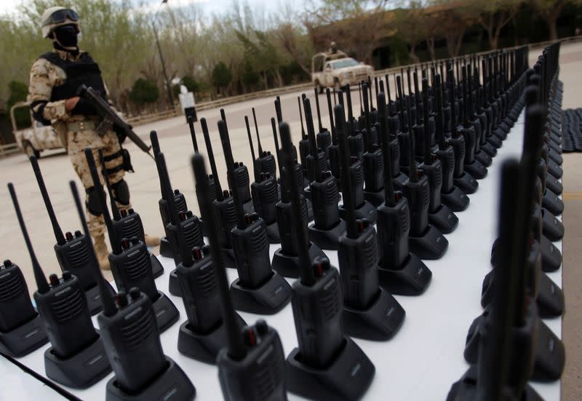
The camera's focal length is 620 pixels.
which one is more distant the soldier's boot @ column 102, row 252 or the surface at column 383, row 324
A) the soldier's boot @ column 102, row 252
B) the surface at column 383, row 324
A
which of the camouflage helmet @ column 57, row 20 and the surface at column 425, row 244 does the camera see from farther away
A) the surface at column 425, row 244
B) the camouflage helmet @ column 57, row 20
B
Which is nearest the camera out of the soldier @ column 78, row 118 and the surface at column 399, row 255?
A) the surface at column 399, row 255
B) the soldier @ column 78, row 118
A
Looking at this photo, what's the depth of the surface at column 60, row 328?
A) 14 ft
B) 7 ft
B
